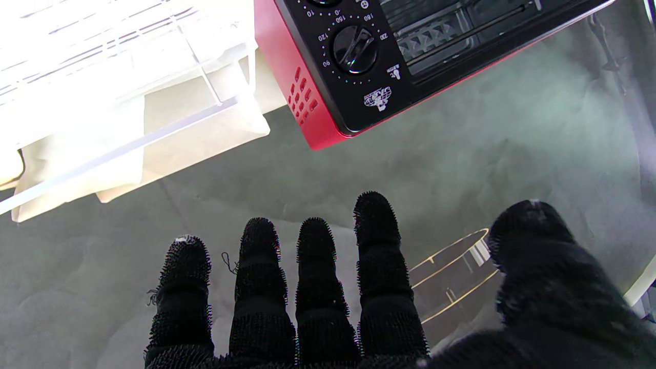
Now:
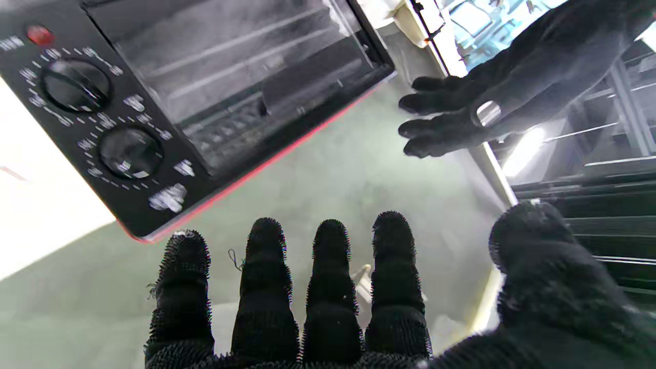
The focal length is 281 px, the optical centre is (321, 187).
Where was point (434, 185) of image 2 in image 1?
[591, 156]
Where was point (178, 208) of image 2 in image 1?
[383, 108]
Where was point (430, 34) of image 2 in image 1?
out of view
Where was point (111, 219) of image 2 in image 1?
[268, 133]
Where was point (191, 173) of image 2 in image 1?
[398, 76]
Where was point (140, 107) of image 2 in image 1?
[365, 5]
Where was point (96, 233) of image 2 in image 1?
[256, 142]
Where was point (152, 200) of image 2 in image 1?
[365, 97]
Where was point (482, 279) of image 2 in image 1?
[624, 278]
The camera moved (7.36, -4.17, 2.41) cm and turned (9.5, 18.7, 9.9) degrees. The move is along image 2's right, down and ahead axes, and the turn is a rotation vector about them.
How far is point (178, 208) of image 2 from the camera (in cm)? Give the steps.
In image 1: (383, 108)
Lens distortion: small
With the camera's turn undone = (383, 108) rotated by (-9.5, -18.7, -9.9) degrees = (280, 156)
Parallax in x = 280 - 178 = 102 px
Pixels from centre = 280 - 321 = -41 px
Depth = (focal length * move right - pixels from centre * move ahead) / parallax = (281 * 7.36 - (-41) * 2.41) / 102 = (2068.16 - (-98.81)) / 102 = 2166.97 / 102 = 21.2 cm
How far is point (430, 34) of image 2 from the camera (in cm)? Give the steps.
In image 1: out of view, so can't triangulate
Depth by eye: about 124.5 cm
